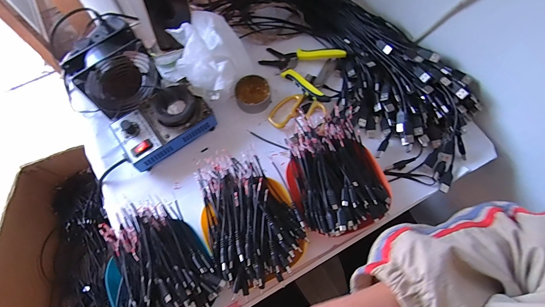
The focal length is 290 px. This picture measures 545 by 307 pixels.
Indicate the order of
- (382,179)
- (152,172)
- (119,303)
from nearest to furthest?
(119,303)
(382,179)
(152,172)

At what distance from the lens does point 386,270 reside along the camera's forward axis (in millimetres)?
271

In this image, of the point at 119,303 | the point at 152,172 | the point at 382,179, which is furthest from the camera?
the point at 152,172

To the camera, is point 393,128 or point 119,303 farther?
point 393,128

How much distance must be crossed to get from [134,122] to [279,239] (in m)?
0.296

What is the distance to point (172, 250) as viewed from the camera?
368 millimetres

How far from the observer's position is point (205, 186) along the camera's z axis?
0.419 meters

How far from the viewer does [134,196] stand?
446 millimetres

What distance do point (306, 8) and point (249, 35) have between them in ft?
0.402

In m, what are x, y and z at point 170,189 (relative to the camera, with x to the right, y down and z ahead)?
(-0.166, 0.057, 0.454)

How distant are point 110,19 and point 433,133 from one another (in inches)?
24.58

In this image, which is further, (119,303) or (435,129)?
(435,129)

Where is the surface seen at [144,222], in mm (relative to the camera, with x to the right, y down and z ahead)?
(-175, 94, 379)

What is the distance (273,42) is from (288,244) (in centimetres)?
38.2

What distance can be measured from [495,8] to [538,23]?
0.069 metres

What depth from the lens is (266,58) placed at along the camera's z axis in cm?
54.9

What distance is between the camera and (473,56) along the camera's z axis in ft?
1.569

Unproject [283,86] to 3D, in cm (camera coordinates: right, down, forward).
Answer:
(1.9, -12.1, 52.4)

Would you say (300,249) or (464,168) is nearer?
(300,249)

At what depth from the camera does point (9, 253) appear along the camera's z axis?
22.09 inches

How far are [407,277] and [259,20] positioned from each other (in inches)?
19.53

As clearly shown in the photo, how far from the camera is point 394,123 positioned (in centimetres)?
47.8

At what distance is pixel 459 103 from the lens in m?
0.469
